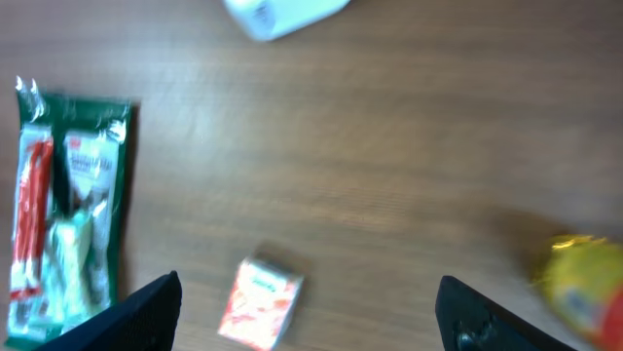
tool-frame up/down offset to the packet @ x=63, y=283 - down by 15 centimeters
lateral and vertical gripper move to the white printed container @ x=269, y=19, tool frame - left by 3 centimeters and up by 8 centimeters
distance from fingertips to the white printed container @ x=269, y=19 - 23 centimeters
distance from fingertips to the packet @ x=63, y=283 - 32 centimeters
